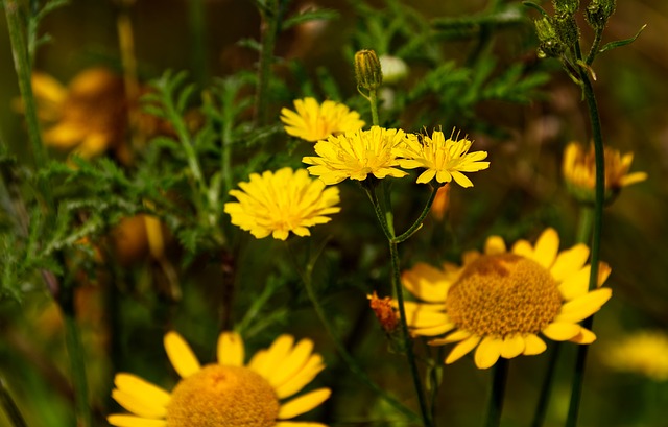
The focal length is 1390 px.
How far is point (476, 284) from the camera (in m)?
0.22
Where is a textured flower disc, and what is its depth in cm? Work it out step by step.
Position in the image: (503, 297)
Edge pixels: (446, 300), (558, 293)
Apparent size = √((558 - 446)² + (300 - 293)²) = 112 px
Actual size ≈ 1.8 cm
Depth = focal length · actual size / apparent size = 1390 · 1.8 / 112 = 22.3 cm
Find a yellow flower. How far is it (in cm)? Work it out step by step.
Position in the image: (506, 300)
Edge pixels: (406, 312), (609, 289)
Apparent size = √((609 - 406)² + (312 - 289)²) = 204 px
Actual size ≈ 3.2 cm
Depth = focal length · actual size / apparent size = 1390 · 3.2 / 204 = 21.8 cm
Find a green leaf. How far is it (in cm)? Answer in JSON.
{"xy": [309, 17], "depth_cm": 23.2}
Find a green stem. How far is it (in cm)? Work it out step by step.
Position in the image: (342, 347)
Edge pixels: (288, 246), (413, 420)
Apparent size = √((413 - 288)² + (420 - 246)²) = 214 px
Actual size ≈ 3.4 cm
Depth = focal length · actual size / apparent size = 1390 · 3.4 / 214 = 22.1 cm
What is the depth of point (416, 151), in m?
0.19
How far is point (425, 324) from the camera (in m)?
0.22
